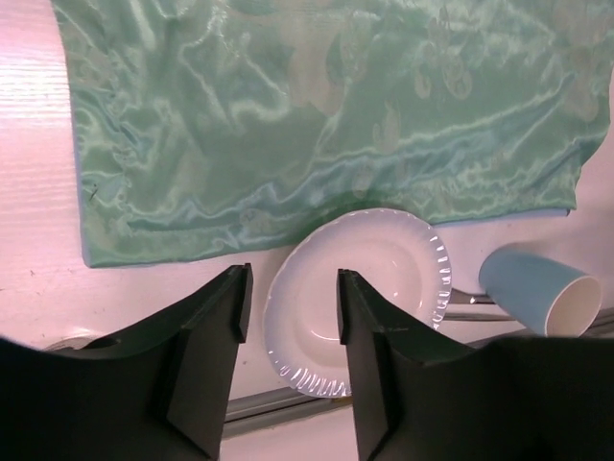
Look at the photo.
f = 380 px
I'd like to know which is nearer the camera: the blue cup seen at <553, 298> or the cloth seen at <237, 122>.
cloth

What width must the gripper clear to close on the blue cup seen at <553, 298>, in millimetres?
79

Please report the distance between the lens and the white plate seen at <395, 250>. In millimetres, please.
381

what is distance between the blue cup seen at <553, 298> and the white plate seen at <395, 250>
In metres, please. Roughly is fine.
0.16

